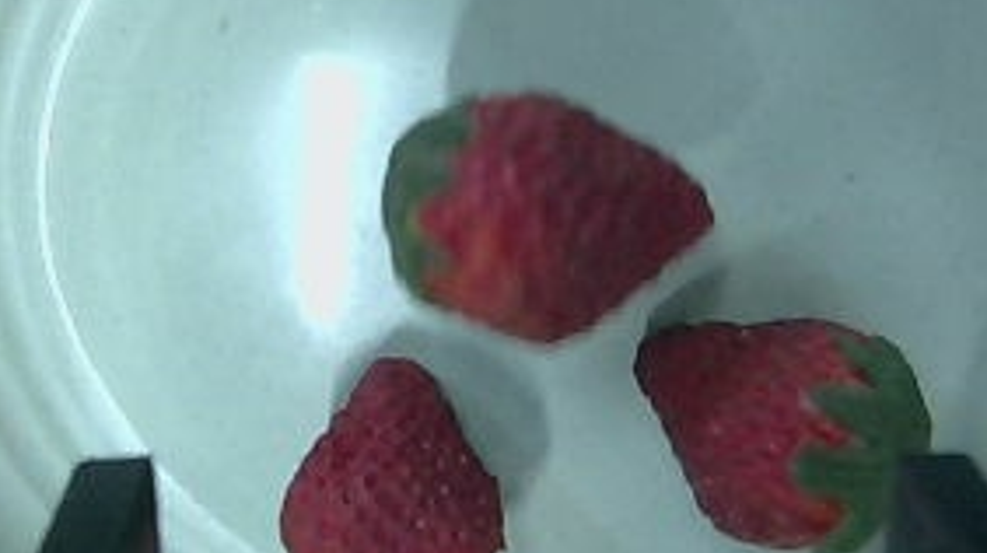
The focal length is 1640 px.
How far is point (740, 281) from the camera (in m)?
0.221
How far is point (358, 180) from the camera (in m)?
0.225
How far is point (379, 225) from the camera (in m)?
0.228
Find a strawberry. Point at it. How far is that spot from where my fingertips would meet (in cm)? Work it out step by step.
Where the fingertips would meet: at (524, 531), depth ≈ 15.9 cm
Strawberry: at (530, 211), depth ≈ 19.9 cm
Ahead = object depth − fingertip depth = 19.9 − 15.9 = 4.0 cm
Right of the fingertips ≈ 0.4 cm
Down from the fingertips ≈ -2.9 cm
Total distance = √(ahead² + right² + down²) = √(4.0² + 0.4² + (-2.9)²) = 5.0 cm
